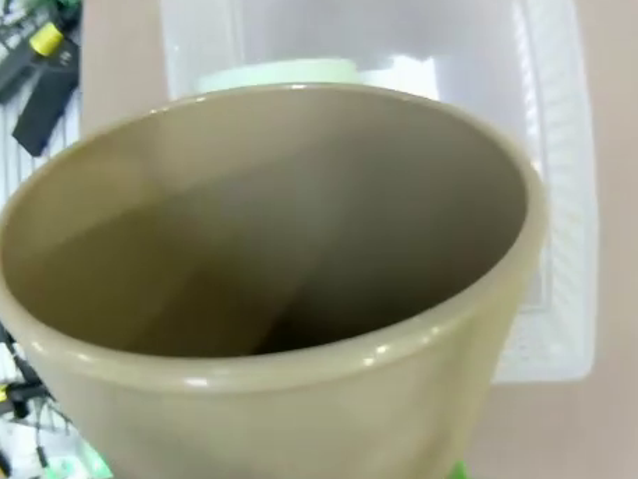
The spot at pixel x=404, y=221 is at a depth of one hundred sixteen millimetres.
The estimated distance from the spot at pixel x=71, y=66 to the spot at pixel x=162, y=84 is two hundred seventy-four millimetres.
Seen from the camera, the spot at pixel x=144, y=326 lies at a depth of one hundred sixteen millimetres.
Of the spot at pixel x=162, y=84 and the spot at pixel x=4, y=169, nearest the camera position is the spot at pixel x=162, y=84.
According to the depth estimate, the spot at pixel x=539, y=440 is three hundred two millimetres from the camera.
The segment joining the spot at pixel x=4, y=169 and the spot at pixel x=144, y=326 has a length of six hundred thirty-six millimetres.
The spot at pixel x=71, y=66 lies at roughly five hundred forty-seven millimetres from the camera.
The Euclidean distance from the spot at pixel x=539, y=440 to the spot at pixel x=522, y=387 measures forty-one millimetres.
